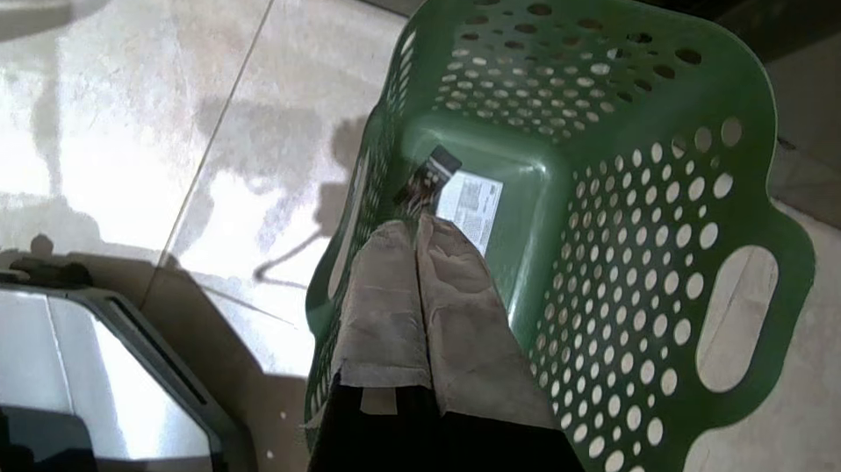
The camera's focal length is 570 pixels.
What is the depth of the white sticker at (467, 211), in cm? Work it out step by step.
Physical size ≈ 7.3 cm
Edges: (438, 203), (494, 219)
Apparent size = √((494 - 438)² + (219 - 203)²) = 58 px
Depth = focal length × physical size / apparent size = 570 × 7.3 / 58 = 71.7 cm
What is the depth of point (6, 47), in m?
0.68
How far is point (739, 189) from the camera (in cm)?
42.1
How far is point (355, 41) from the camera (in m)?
0.70
